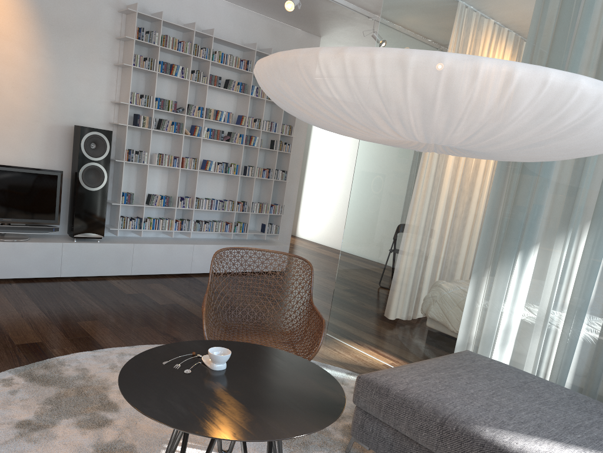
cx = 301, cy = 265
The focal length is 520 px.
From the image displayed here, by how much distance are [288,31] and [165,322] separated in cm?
376

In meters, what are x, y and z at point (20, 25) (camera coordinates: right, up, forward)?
(-2.27, 1.94, 4.21)

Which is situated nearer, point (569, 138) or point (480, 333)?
point (569, 138)

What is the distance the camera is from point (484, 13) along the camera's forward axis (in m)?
3.14

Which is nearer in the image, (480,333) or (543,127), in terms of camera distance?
(543,127)

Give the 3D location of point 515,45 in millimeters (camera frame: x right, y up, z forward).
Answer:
(1235, 1271, 3004)

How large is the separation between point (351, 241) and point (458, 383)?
1.78m

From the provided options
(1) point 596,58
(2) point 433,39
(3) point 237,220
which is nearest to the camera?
(1) point 596,58

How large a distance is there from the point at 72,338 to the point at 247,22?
3850 mm

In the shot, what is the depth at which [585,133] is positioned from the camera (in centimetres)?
155

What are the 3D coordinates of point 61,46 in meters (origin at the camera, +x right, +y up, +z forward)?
(-2.04, 1.87, 4.44)

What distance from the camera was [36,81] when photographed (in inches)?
172

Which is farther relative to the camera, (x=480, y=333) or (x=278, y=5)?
(x=278, y=5)

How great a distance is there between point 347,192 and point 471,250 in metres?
5.38

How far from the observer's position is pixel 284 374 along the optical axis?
6.92ft

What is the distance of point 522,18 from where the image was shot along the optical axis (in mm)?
2973

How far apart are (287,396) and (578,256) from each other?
182cm

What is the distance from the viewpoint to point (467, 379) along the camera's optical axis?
96.6 inches

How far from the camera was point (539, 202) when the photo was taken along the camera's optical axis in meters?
2.92

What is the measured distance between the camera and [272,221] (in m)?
6.31

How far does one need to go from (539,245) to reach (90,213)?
143 inches

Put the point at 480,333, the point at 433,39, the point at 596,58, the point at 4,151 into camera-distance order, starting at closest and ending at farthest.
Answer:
1. the point at 596,58
2. the point at 480,333
3. the point at 433,39
4. the point at 4,151

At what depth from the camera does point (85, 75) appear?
15.1 feet
